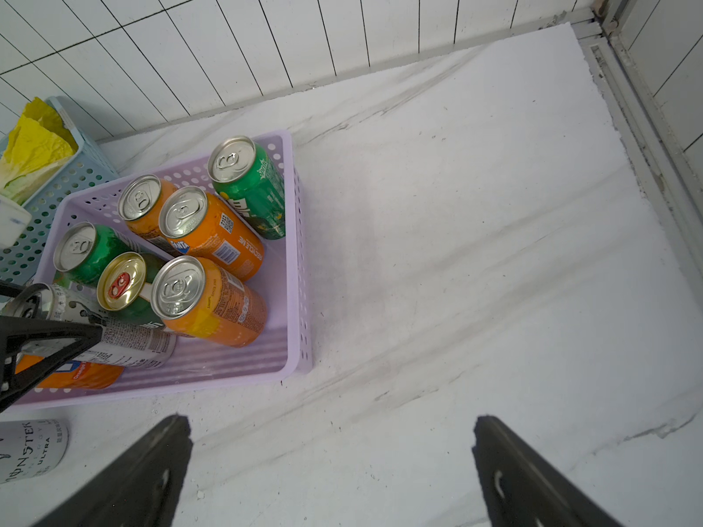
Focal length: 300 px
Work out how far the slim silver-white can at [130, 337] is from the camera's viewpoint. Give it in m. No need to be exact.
0.30 metres
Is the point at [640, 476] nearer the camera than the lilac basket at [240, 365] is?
yes
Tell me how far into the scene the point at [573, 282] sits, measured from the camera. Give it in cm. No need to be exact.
30 centimetres
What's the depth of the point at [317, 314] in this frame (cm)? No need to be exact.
34 centimetres
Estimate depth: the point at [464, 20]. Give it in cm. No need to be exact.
44 centimetres
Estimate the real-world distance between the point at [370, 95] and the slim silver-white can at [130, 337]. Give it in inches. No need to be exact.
17 inches
